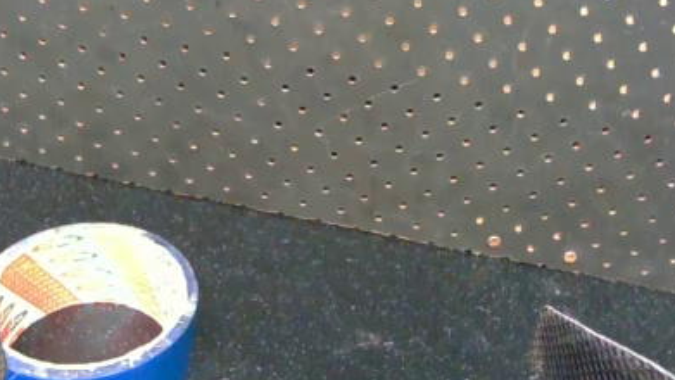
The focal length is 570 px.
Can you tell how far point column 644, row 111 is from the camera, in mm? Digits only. 349
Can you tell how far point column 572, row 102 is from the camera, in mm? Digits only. 347
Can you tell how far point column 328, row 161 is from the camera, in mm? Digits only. 366
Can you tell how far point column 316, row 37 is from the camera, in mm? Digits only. 326
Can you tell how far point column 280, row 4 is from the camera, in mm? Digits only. 317
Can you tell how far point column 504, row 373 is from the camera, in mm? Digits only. 319
